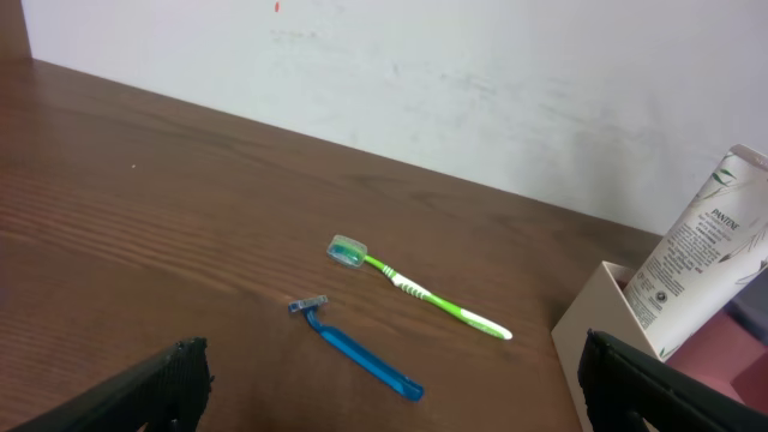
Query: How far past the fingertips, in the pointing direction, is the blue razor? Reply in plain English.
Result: Roughly 0.127 m.
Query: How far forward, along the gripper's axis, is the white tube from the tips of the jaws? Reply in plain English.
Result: Approximately 0.131 m.
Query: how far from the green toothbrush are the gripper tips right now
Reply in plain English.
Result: Roughly 0.281 m.
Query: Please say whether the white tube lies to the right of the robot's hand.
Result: yes
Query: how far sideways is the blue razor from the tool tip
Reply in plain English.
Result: It comes to 0.008 m right.
